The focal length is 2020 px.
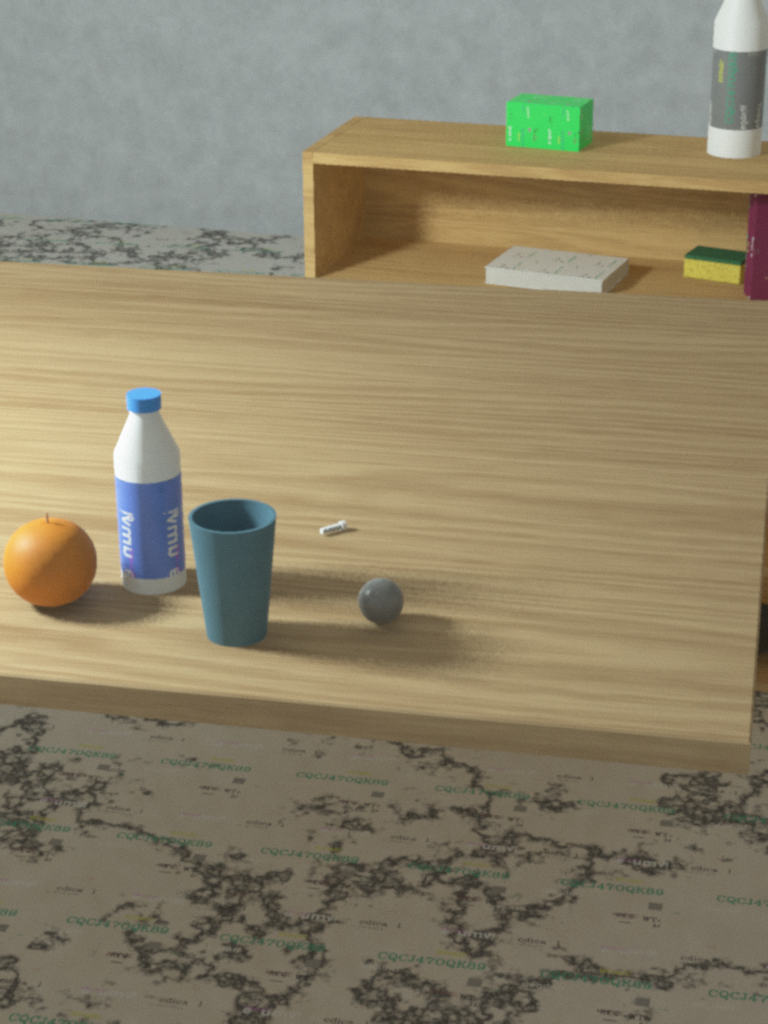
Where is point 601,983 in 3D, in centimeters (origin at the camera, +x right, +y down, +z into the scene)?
(25.6, 55.5, 238.1)

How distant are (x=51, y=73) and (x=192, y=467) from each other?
11.792 feet

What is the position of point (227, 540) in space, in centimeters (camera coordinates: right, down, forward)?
(-12.8, 2.3, 165.9)

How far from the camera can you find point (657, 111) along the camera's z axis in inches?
195.99

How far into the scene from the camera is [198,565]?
168.9 cm

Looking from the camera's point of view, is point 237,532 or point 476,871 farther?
point 476,871

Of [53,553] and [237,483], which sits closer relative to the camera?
[53,553]

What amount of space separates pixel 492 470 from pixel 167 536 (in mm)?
418

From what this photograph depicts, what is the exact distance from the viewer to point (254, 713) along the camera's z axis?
1.634 m

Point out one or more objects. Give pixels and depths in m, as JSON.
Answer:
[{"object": "cup", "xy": [234, 568], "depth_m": 1.672}, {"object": "ball", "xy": [381, 601], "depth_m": 1.724}]

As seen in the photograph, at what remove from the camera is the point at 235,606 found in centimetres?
169.0

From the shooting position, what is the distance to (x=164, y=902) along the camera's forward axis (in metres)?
2.540

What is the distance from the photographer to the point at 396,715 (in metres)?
1.609

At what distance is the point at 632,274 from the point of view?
3.010 meters

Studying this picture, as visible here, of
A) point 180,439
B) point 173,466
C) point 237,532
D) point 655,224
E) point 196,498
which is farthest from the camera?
point 655,224

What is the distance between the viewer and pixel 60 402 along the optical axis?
226.4 cm

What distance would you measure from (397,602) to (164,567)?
0.219 metres

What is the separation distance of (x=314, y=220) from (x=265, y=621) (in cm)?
135.3
